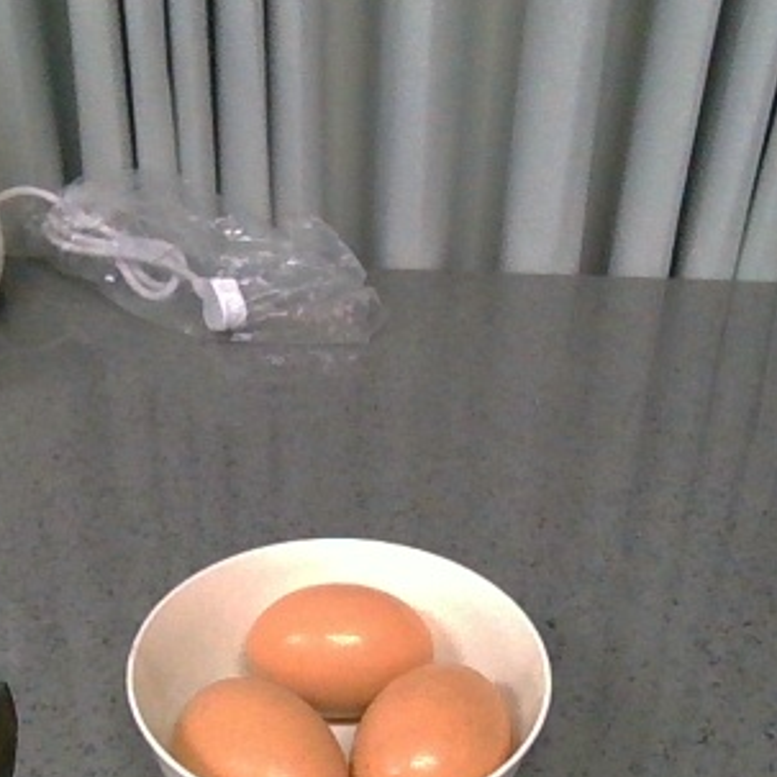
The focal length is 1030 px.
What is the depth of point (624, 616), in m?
0.388
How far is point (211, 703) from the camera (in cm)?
28.4
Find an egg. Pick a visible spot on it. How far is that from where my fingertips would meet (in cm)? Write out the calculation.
Where the fingertips would meet: at (410, 719), depth ≈ 10.0 cm
Egg: at (434, 734), depth ≈ 26.6 cm
Ahead = object depth - fingertip depth = 26.6 - 10.0 = 16.6 cm
Right of the fingertips ≈ 1.9 cm
Down from the fingertips ≈ 4.1 cm
Straight-line distance = √(ahead² + right² + down²) = √(16.6² + 1.9² + 4.1²) = 17.2 cm
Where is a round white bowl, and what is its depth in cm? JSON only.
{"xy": [188, 644], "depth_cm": 31.7}
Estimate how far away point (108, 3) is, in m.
0.654
